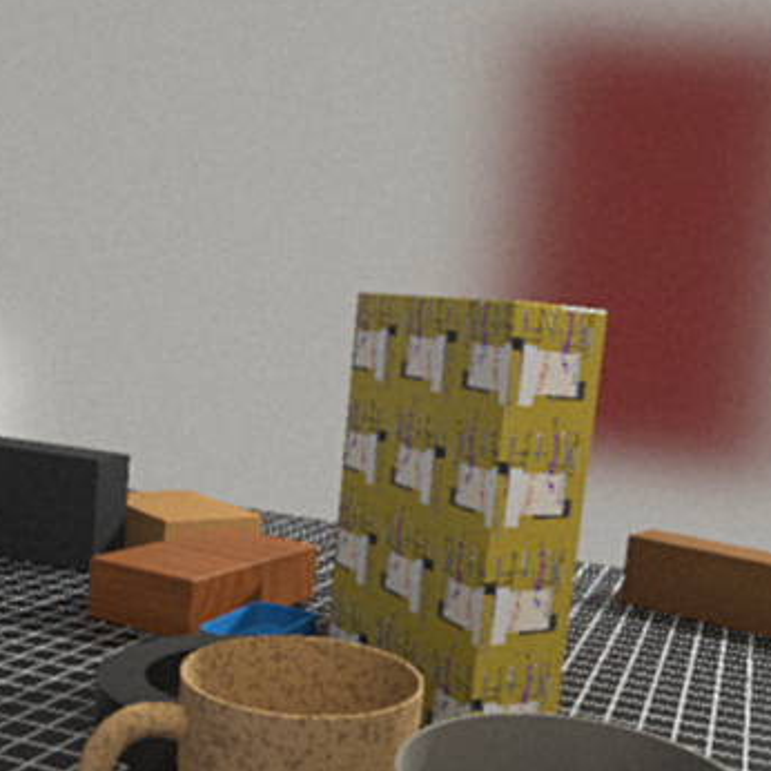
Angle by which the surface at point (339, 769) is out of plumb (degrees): 1
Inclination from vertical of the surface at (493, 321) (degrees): 0
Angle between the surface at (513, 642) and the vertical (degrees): 0
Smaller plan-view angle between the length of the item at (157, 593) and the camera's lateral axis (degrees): 63
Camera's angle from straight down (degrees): 87
